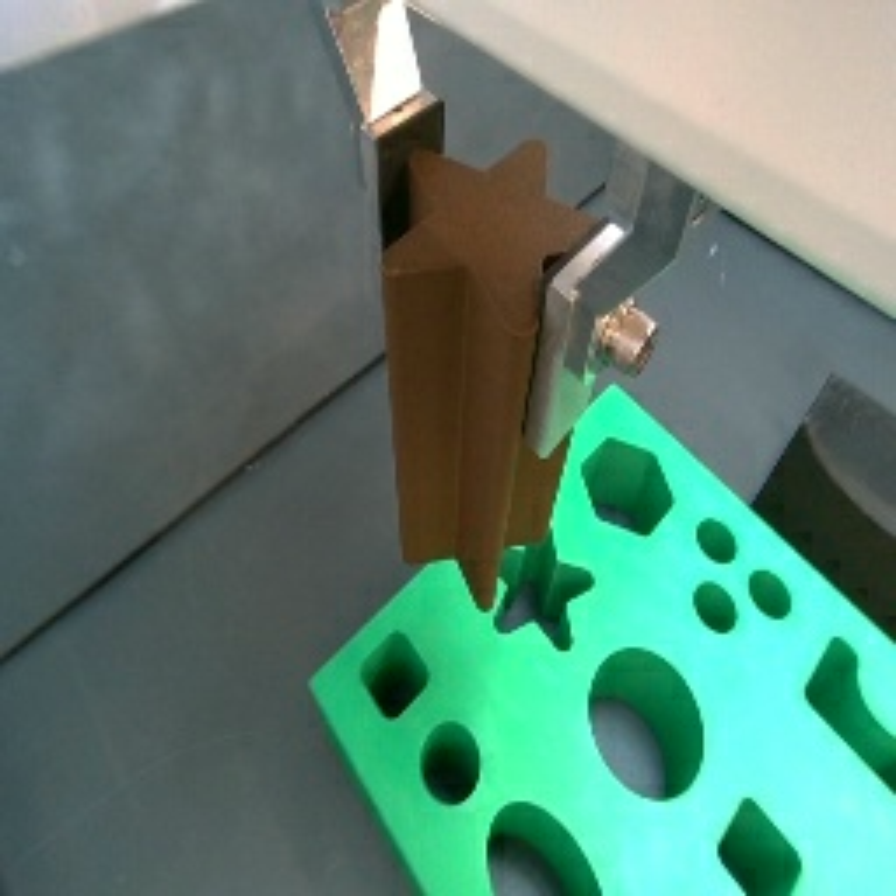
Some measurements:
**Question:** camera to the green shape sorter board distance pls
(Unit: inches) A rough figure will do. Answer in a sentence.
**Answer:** I'd say 10 inches.

